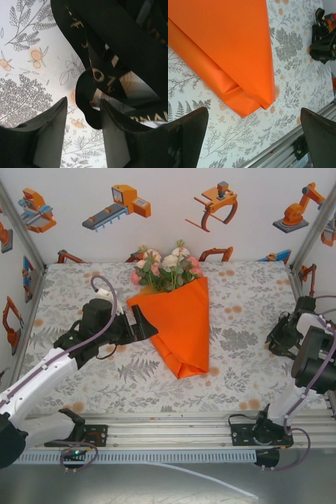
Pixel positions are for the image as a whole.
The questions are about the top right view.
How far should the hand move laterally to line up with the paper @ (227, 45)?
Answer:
left: 2.0 in
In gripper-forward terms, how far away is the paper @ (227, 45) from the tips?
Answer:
about 6.6 in
